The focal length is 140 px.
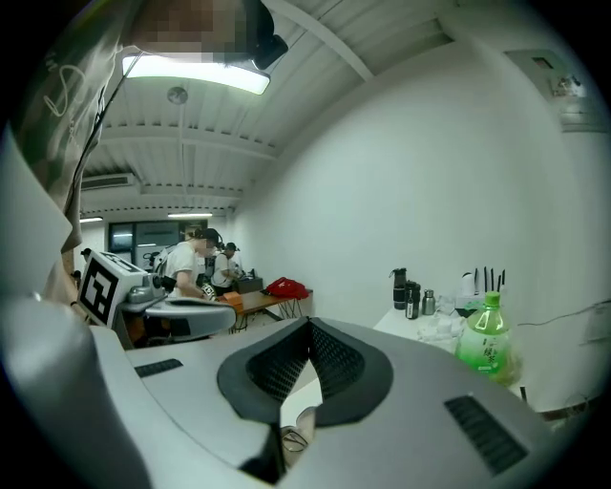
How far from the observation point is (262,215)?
8.306 feet

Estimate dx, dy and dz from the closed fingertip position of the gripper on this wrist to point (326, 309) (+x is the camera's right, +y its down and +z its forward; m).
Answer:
(0.179, 0.631, 1.331)

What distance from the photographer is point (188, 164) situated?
6.554ft

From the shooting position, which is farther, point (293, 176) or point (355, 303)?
point (293, 176)

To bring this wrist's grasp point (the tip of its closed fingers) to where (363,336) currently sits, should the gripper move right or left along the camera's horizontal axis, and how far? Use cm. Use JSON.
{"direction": "right", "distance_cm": 3.9}

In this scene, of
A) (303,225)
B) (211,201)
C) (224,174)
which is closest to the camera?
(303,225)

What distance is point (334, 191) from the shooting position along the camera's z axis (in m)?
1.288

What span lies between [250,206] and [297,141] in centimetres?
184.0

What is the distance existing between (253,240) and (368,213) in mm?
2496

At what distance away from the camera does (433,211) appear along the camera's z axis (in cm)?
70.9

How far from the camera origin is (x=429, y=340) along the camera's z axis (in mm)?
409

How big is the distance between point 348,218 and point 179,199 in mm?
4595

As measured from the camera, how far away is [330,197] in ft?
4.342

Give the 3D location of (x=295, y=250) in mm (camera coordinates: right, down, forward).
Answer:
(-190, 71, 1794)

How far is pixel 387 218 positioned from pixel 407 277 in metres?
0.435

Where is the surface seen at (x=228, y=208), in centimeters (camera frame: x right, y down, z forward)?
(-283.8, -126.1, 451.8)

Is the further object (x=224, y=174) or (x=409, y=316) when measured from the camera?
(x=224, y=174)

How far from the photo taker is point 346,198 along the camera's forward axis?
1.197 meters

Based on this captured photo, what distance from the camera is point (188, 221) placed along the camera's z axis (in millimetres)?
3787

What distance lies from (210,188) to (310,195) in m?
2.996

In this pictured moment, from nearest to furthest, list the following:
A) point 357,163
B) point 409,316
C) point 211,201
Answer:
point 409,316
point 357,163
point 211,201

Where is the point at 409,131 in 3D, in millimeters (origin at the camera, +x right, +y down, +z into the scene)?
(688, -796, 730)

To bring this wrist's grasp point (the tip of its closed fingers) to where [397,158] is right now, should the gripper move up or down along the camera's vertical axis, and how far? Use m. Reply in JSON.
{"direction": "up", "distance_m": 0.667}

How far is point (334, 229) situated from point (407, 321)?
3.051ft

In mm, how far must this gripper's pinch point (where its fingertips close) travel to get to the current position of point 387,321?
773

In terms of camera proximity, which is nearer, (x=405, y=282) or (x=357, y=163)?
(x=405, y=282)

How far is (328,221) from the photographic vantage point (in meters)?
1.362
